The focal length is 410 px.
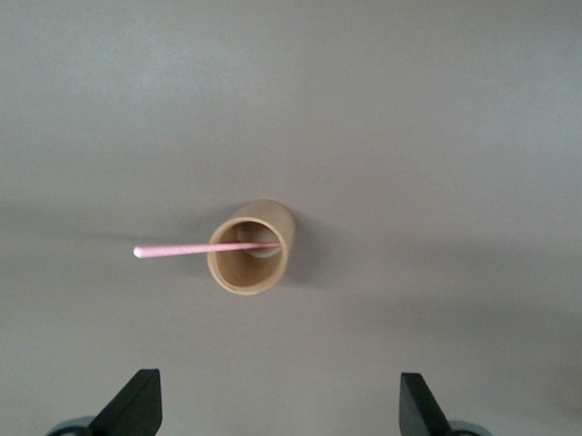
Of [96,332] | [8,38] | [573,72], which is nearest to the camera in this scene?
[573,72]

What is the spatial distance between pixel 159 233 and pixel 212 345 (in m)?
0.174

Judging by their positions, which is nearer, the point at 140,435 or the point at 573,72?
the point at 140,435

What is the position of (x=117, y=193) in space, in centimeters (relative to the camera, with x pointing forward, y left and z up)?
(53.9, 22.4, 3.2)

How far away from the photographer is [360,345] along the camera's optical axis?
1.827 feet

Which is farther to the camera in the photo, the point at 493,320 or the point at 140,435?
the point at 493,320

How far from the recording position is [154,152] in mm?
524

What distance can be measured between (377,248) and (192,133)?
0.906 ft

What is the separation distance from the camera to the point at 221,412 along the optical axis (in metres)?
0.595

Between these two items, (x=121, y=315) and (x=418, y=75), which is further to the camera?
(x=121, y=315)

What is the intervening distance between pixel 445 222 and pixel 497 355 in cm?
20.7

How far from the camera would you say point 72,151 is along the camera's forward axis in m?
0.532

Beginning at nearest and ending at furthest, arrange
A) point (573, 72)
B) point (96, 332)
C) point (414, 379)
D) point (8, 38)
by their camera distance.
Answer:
point (414, 379), point (573, 72), point (8, 38), point (96, 332)

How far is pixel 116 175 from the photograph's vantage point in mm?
534

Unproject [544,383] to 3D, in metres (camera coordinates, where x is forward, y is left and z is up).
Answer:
(0.547, -0.358, -0.235)

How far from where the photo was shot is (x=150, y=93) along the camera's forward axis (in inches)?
20.08

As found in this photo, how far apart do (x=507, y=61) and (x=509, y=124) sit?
0.073m

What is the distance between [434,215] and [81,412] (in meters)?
0.587

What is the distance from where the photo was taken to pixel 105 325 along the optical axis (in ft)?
1.901

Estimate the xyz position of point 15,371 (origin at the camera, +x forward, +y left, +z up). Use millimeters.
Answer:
(605, 404, -225)

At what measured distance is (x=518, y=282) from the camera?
521 mm

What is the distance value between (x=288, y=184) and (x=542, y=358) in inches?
16.74

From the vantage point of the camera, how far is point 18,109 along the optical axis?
0.527 meters
